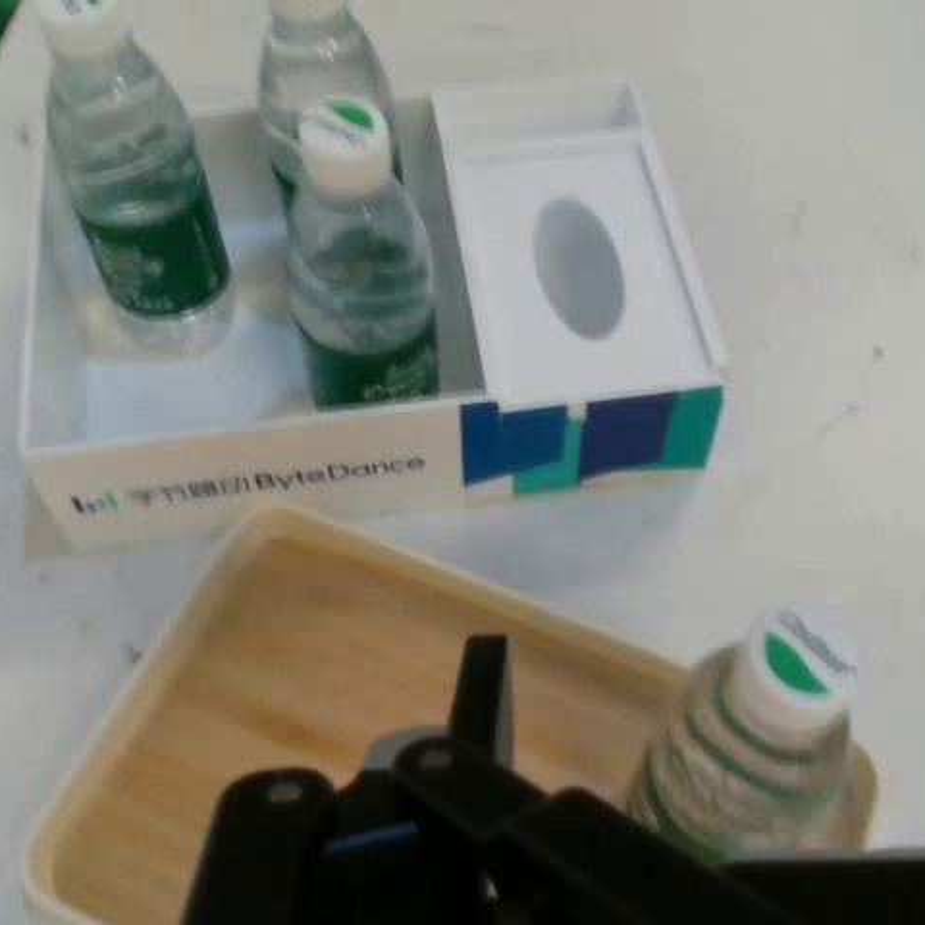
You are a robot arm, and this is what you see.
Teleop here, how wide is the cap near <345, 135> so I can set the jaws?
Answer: Around 1.2 in.
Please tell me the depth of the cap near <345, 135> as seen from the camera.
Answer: Around 16.3 in.
